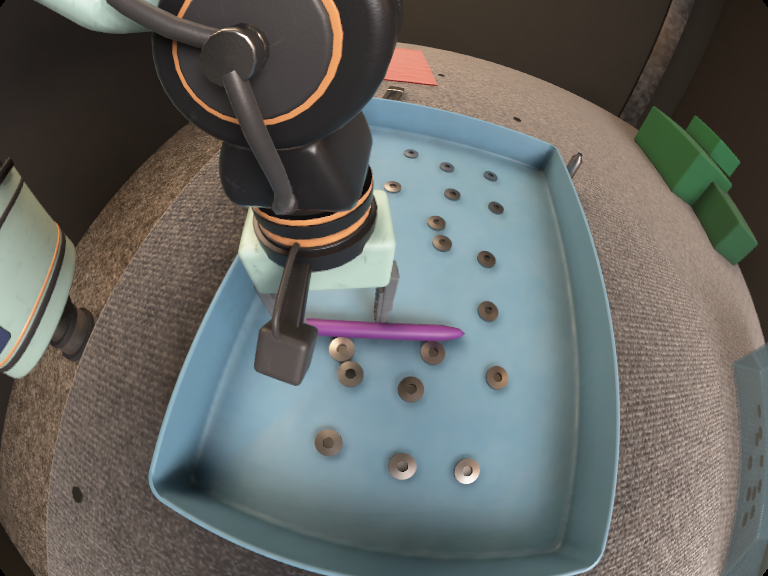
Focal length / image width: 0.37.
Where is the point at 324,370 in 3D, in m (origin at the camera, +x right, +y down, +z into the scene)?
(-0.055, 0.076, 0.253)

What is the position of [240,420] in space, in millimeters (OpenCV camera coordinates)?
(-131, 121, 220)

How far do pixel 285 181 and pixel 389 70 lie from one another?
0.888 m

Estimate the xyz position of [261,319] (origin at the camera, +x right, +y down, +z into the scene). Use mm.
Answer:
(-125, 32, 273)

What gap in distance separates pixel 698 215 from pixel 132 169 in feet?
10.991

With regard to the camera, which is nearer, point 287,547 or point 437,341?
point 287,547

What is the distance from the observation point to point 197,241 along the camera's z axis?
12.86 inches

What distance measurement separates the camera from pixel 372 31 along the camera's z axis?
0.047 metres

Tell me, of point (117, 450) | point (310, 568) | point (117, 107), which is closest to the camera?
point (310, 568)

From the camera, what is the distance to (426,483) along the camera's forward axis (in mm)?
207

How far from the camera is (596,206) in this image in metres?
0.447

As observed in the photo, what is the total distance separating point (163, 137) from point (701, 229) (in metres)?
3.410

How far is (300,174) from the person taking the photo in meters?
0.091

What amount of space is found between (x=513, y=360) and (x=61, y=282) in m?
0.729

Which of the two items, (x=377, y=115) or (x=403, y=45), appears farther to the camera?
(x=403, y=45)

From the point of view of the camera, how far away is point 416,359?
266 mm

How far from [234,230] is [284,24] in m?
0.346

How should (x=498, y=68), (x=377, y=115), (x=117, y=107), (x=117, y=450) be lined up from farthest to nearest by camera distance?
(x=117, y=107) > (x=498, y=68) > (x=377, y=115) > (x=117, y=450)

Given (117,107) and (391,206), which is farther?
(117,107)

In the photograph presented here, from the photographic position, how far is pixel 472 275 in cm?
32.1

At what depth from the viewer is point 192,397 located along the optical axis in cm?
19.0

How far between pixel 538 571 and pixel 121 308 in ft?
1.741

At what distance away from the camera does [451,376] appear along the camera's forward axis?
25.9cm
